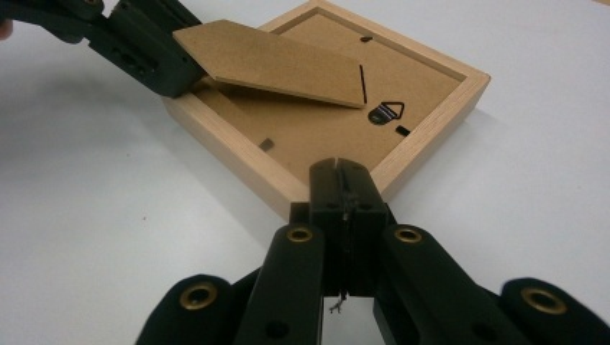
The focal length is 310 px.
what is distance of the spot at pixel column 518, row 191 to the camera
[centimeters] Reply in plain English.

Depth: 15.0 centimetres.

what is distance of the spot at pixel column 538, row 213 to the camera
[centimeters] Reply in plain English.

Depth: 14.3 centimetres.

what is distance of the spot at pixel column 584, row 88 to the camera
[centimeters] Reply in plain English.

Depth: 19.3 centimetres.

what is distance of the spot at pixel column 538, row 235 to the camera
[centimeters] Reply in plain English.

Depth: 13.7 centimetres.

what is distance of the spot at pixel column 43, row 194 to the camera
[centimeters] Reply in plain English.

Depth: 15.4 centimetres.

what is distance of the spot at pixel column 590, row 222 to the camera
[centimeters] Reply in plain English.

Depth: 14.1 centimetres.

